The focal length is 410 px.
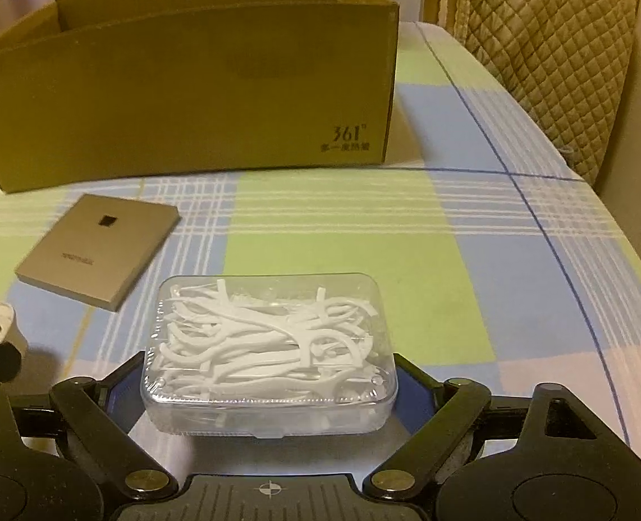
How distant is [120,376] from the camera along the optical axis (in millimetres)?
103

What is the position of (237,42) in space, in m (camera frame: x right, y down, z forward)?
(-0.049, -0.138, 0.237)

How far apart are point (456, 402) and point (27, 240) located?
0.30 m

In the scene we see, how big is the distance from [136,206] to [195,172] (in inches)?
2.38

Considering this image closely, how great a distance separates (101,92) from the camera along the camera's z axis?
0.25 m

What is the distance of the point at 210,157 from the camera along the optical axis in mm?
301

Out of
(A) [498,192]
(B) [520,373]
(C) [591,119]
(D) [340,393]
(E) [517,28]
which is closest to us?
(D) [340,393]

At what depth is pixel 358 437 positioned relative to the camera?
0.576ft

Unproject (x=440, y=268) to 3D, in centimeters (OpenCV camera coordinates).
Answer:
(7.4, 0.5, 25.1)

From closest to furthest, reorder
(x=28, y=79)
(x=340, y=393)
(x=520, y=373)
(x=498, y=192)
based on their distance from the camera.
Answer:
(x=340, y=393), (x=520, y=373), (x=28, y=79), (x=498, y=192)

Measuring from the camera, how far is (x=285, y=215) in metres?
0.28

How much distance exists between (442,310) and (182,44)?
0.23 meters

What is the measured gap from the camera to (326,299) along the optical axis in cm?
13.7

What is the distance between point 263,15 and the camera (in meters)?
0.23

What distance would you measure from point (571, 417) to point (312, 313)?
3.30 inches

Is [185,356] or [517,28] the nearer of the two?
[185,356]

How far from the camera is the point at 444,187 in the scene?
310 mm

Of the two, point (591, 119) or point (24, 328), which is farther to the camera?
point (591, 119)

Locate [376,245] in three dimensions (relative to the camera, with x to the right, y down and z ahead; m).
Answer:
(0.035, -0.010, 0.263)

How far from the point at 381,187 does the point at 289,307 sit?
193 mm

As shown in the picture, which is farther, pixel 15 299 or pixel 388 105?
pixel 388 105

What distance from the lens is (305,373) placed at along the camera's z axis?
0.386 ft

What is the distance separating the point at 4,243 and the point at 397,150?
32.6cm
